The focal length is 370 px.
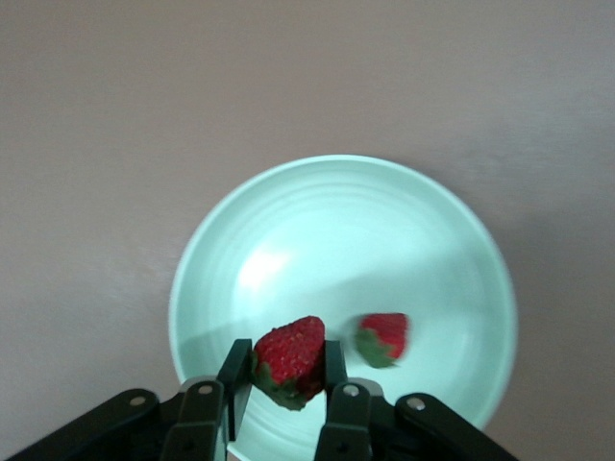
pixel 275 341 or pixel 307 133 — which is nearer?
pixel 275 341

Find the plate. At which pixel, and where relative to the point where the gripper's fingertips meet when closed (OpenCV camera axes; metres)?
(336, 241), offset (0.027, -0.058, 0.071)

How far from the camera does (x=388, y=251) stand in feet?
0.767

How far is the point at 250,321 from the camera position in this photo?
0.239 metres

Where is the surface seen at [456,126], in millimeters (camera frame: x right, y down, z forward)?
(92, -68, 234)

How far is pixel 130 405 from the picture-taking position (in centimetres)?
10.6

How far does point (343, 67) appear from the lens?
237mm

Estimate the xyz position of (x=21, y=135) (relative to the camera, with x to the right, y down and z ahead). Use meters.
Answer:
(-0.195, -0.067, 0.249)

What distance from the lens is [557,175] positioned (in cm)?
23.1

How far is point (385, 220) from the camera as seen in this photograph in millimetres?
232

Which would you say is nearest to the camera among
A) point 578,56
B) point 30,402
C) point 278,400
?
point 278,400

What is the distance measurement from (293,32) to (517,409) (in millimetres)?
282

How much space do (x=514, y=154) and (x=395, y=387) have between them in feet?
0.543

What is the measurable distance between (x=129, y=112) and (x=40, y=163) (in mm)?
70

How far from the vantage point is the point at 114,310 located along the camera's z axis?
249 mm

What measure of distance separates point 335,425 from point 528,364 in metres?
0.197

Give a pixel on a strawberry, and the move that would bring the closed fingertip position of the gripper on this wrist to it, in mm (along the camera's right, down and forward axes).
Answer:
(287,361), offset (2, -16, -28)

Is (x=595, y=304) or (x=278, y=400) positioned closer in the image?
(x=278, y=400)

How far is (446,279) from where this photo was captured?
8.99 inches
